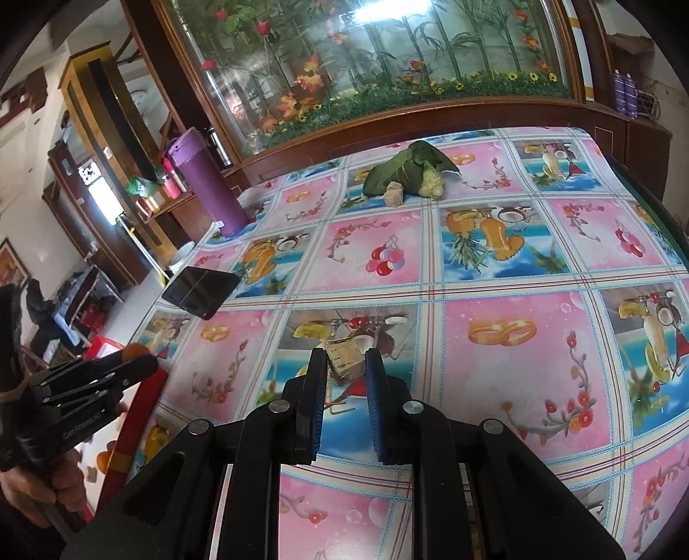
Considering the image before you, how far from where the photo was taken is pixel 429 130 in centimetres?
94.7

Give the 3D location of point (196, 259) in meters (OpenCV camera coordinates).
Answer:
(-0.280, -0.054, 0.450)

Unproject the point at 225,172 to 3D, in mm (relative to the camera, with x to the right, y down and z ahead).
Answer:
(-687, -672, 1337)

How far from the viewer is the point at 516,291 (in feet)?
0.595

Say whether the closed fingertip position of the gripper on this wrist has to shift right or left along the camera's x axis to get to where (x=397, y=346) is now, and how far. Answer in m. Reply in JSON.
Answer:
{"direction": "right", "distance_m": 0.040}

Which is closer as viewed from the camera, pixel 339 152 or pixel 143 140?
pixel 339 152

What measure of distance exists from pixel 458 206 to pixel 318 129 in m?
1.076

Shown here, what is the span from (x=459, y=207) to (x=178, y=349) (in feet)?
1.286

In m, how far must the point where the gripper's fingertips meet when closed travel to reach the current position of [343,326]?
0.094

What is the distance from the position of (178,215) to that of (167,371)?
1.596 meters

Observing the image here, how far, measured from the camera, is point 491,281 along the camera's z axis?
19.9 cm

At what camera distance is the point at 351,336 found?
0.702 feet

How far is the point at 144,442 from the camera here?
0.196 m

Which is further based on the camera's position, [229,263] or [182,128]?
[182,128]

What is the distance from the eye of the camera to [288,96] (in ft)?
3.295

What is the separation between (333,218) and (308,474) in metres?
0.314

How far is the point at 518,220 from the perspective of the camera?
23.5cm

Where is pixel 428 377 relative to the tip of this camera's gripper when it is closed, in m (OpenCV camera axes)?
(0.057, 0.024, 0.037)

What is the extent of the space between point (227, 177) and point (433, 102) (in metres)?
1.136

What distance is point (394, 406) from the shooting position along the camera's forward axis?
0.257 ft

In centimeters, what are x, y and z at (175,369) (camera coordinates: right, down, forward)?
(-20.1, 9.9, 26.3)

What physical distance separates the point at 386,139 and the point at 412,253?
3.273 feet

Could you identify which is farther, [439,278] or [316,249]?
[316,249]

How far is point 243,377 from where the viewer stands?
0.730 feet

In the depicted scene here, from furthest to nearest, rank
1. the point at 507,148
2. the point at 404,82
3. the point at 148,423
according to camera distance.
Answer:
1. the point at 404,82
2. the point at 507,148
3. the point at 148,423

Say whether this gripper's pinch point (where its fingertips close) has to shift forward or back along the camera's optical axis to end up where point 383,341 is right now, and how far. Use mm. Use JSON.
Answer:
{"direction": "forward", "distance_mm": 70}

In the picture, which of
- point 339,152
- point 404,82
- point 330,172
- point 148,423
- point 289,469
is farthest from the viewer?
point 339,152
